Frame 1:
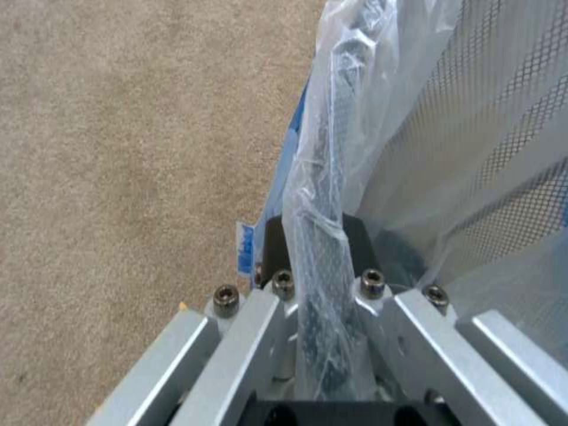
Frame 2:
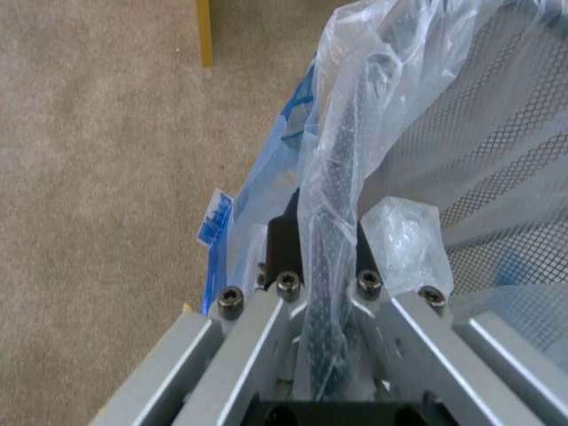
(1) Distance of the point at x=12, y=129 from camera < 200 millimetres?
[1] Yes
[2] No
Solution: 2
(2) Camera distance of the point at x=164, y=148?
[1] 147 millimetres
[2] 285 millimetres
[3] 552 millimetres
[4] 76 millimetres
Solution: 3
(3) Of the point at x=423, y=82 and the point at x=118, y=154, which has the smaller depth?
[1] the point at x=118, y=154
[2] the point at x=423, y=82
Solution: 2
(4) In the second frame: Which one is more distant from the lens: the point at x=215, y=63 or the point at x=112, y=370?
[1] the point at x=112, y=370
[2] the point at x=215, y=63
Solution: 2
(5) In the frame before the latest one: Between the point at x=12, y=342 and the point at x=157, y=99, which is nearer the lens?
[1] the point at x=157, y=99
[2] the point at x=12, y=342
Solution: 2
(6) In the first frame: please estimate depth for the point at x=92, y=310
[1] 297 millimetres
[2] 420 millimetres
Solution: 1
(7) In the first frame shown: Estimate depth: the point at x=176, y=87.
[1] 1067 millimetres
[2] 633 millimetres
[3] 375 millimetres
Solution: 3
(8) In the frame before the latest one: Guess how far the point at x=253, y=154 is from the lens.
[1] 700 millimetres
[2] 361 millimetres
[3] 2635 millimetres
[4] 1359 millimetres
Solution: 2
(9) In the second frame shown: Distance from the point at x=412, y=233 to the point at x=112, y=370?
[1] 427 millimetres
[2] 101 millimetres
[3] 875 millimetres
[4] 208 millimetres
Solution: 1
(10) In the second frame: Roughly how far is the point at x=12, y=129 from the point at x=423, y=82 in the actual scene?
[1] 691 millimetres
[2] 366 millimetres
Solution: 1
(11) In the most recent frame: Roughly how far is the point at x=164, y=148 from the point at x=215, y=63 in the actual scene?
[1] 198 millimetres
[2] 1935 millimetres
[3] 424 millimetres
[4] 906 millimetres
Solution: 1
